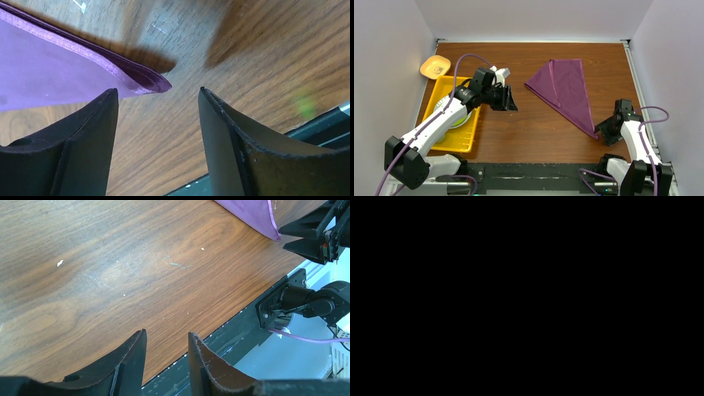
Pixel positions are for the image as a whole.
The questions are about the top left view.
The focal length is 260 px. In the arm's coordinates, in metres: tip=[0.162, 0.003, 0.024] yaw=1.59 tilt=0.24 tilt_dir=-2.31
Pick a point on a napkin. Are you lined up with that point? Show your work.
Napkin: pixel (10, 59)
Spot straight below the gripper: (159, 85)
Offset right in the picture ≈ -0.105 m
Offset up in the picture ≈ 0.000 m
Picture right, in the arm's axes = (cos(yaw), sin(yaw)) = (cos(1.59), sin(1.59)) = (-0.019, 1.000)
Picture up, in the arm's axes = (-sin(yaw), cos(yaw)) = (-1.000, -0.019)
Move = offset right · picture right + offset up · picture up = -0.105 · (-0.019, 1.000) + 0.000 · (-1.000, -0.019) = (0.002, -0.105) m
Target = tip + move = (0.162, 0.003) + (0.002, -0.105) = (0.164, -0.102) m
Length of the move = √(0.002² + (-0.105)²) = 0.105 m
Lined up (within 0.02 m)? 0.105 ≥ 0.02, so no
